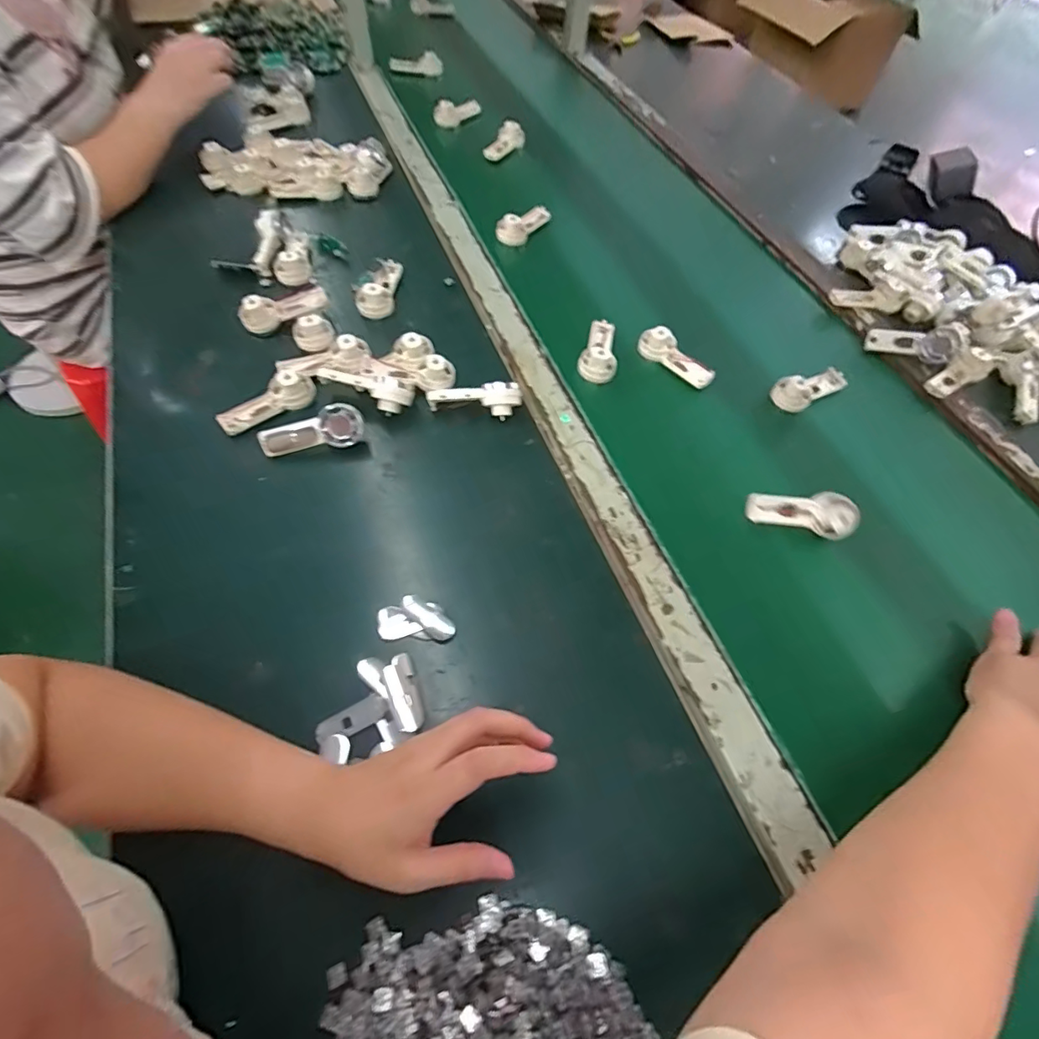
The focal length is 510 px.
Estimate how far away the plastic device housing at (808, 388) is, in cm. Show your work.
Edges: (774, 406), (840, 371)
Real size: about 8.4 cm
Apparent size = sqrt((840 - 774)^2 + (406 - 371)^2) = 75 px
Depth = focal length * real size / apparent size = 510 * 8.4 / 75 = 57.1 cm
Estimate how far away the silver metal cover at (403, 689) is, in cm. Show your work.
Edges: (393, 657), (414, 733)
Real size: about 6.0 cm
Apparent size = sqrt((414 - 393)^2 + (733 - 657)^2) = 79 px
Depth = focal length * real size / apparent size = 510 * 6.0 / 79 = 38.7 cm
